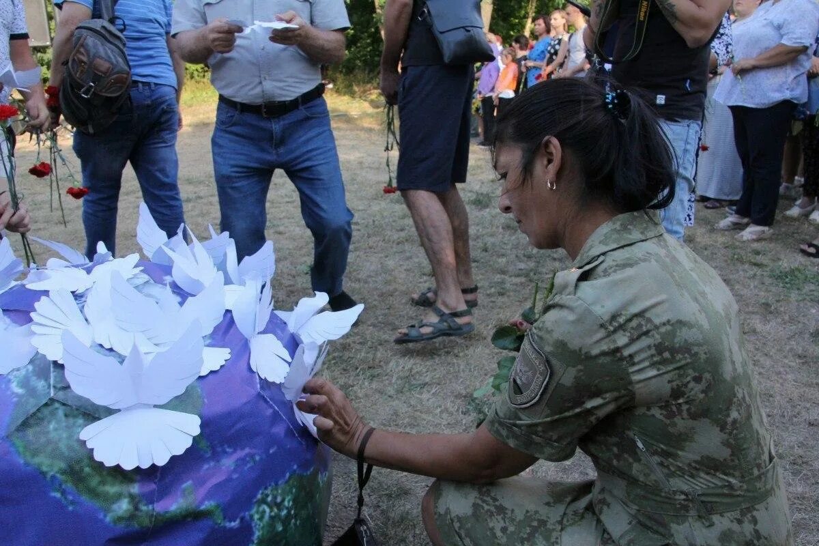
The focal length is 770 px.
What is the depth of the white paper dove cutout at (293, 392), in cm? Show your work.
Edge pixels: (325, 342), (314, 438)
True span ≈ 21.5 cm
Span in pixels = √((325 - 314)² + (438 - 342)²) = 97 px
Depth = focal length · true span / span in pixels = 770 · 21.5 / 97 = 170.7 cm
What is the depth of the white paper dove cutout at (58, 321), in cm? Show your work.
Edge pixels: (54, 289), (87, 346)
True span ≈ 13.0 cm
Span in pixels = √((87 - 54)² + (346 - 289)²) = 66 px
Depth = focal length · true span / span in pixels = 770 · 13.0 / 66 = 151.7 cm
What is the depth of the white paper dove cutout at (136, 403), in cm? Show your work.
Edge pixels: (196, 322), (96, 460)
True span ≈ 31.6 cm
Span in pixels = √((196 - 96)² + (460 - 322)²) = 170 px
Depth = focal length · true span / span in pixels = 770 · 31.6 / 170 = 143.1 cm
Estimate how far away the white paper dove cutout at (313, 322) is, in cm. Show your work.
Edge pixels: (296, 336), (363, 304)
True span ≈ 18.2 cm
Span in pixels = √((363 - 296)² + (336 - 304)²) = 74 px
Depth = focal length · true span / span in pixels = 770 · 18.2 / 74 = 189.4 cm
